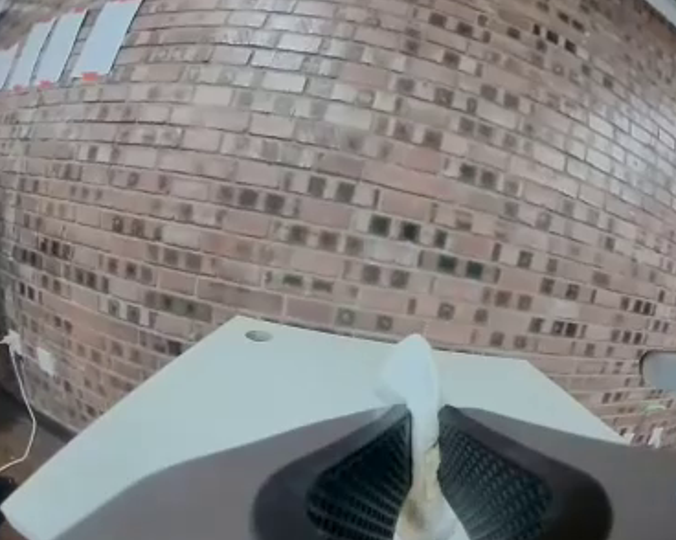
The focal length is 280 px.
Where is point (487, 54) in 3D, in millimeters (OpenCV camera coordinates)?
(368, -601, 561)

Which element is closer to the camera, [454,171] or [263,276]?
[454,171]

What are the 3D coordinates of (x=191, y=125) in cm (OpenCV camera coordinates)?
(-39.2, -36.1, 66.8)

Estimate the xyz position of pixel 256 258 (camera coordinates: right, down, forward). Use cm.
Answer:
(-19.9, -2.9, 69.2)

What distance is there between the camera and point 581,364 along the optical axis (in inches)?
24.92

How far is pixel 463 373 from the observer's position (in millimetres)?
545

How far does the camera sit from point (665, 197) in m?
0.521

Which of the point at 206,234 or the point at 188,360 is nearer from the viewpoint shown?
the point at 188,360

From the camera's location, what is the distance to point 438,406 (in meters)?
0.100

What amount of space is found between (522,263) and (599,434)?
17.99 inches

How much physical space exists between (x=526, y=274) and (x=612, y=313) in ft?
1.284

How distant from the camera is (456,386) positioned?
488 mm

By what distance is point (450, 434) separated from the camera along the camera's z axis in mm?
88

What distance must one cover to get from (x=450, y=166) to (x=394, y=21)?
43.6 cm

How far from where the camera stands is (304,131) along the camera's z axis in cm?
64.2

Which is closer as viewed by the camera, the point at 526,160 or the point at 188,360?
the point at 188,360

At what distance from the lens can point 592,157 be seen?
55.5 centimetres

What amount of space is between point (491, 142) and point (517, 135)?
8.4 cm

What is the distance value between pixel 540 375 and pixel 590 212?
507mm

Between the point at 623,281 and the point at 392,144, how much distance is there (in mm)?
856

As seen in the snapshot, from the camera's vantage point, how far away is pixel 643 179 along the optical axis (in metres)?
0.531
